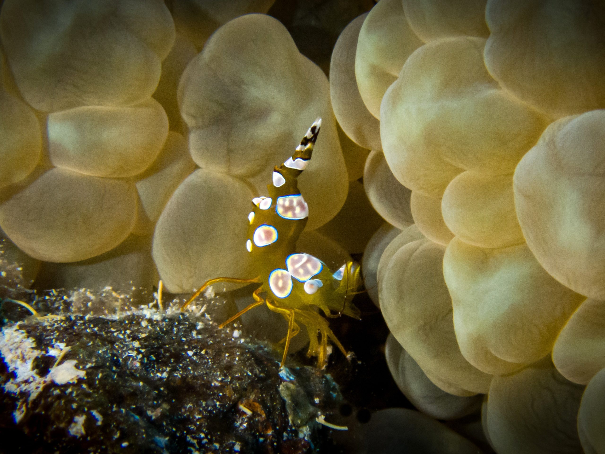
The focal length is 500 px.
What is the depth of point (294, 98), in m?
0.033
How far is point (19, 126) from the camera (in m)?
0.030
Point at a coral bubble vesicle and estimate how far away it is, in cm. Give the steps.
Pixel: (261, 110)
Edge pixels: (210, 37), (334, 215)
Span in the image = sqrt((334 - 210)**2 + (215 - 37)**2) = 217 px
Real span ~ 1.4 cm
Distance from the camera = focal length * real span / span in the image = 500 * 1.4 / 217 = 3.2 cm
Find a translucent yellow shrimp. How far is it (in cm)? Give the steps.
Pixel: (291, 265)
Edge pixels: (276, 167), (318, 367)
Span in the image = sqrt((318 - 276)**2 + (367 - 167)**2) = 204 px
Real span ~ 1.4 cm
Distance from the camera = focal length * real span / span in the image = 500 * 1.4 / 204 = 3.4 cm
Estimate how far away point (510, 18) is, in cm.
2.4
